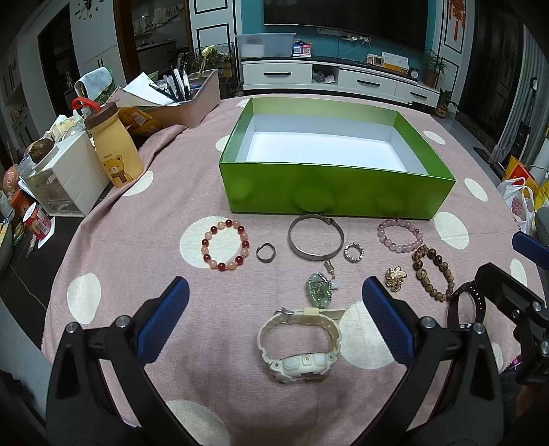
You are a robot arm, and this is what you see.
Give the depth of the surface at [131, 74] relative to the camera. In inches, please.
That's 62.8 inches.
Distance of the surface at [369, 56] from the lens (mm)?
Maybe 1484 millimeters.
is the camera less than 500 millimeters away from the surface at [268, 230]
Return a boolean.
True
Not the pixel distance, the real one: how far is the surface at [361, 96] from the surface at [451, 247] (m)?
Best guess: 1.948 meters.
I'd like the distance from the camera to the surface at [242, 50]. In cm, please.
Estimated at 134.2 centimeters.
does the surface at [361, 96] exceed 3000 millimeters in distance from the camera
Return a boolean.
False
